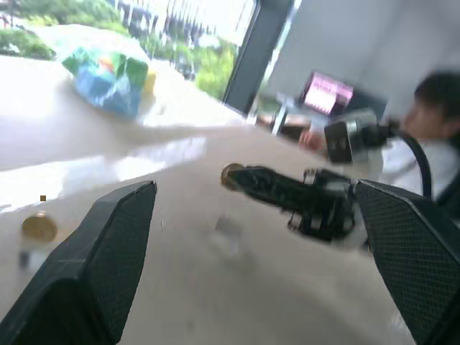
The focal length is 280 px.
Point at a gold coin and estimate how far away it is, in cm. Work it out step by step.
Pixel: (39, 226)
Opposite edges: (23, 222), (56, 229)
Size in pixels = √((56 − 23)² + (229 − 222)²) = 34 px
Physical size ≈ 1.9 cm
Distance from the camera = focal length × physical size ÷ size in pixels = 280 × 1.9 ÷ 34 = 15.6 cm
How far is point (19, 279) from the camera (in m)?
0.142
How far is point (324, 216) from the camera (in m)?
0.214
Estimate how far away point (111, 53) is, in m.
0.425
